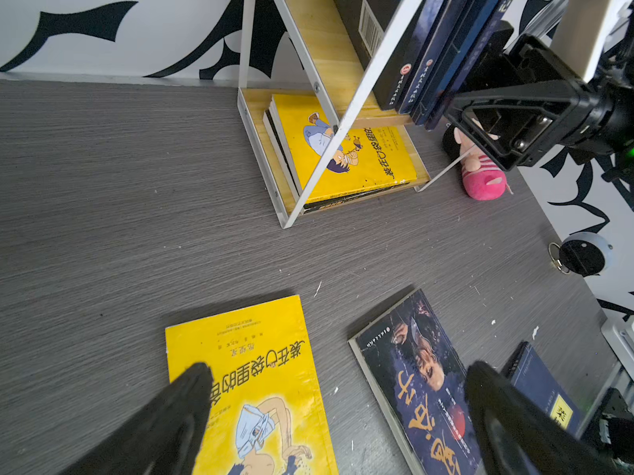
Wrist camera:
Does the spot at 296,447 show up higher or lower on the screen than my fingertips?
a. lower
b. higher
a
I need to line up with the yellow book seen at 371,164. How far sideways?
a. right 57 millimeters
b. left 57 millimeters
a
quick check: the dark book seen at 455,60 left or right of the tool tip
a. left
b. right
b
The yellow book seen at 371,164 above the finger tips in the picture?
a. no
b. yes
b
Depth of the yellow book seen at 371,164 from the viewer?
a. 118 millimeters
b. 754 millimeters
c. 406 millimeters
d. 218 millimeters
c
